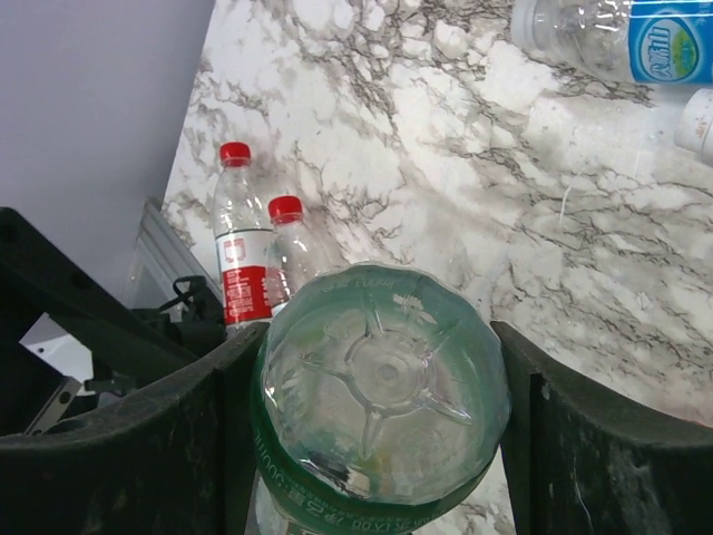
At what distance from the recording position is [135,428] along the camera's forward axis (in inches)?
2.94

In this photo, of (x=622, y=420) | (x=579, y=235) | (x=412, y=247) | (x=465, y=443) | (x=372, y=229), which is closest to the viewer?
(x=622, y=420)

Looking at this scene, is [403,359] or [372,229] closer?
[403,359]

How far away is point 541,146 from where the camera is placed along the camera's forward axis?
320 millimetres

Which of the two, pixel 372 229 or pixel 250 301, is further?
pixel 250 301

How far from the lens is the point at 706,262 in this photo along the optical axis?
25.2 centimetres

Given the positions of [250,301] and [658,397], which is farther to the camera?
[250,301]

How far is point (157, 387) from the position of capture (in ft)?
0.324

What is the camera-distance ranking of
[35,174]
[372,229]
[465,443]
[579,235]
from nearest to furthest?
[465,443], [579,235], [372,229], [35,174]

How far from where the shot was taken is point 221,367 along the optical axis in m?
0.107

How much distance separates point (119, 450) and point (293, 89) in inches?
19.47

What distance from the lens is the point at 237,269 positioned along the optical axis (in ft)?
1.608

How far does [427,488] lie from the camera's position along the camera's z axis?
97 mm

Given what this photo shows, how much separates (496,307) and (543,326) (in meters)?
0.038

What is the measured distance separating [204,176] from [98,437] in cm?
62.2

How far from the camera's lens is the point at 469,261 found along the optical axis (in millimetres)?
364

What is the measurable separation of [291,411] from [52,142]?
0.691m

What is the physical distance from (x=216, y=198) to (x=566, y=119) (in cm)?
35.1

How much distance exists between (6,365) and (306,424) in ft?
0.612

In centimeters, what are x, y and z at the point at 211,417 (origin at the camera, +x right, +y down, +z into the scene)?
(-2.8, 3.0, 9.8)

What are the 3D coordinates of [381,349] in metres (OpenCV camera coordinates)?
(0.006, 0.018, 0.109)

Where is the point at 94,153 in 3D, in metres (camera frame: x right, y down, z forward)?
(-0.354, -0.155, 0.687)

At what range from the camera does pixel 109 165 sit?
0.709 meters
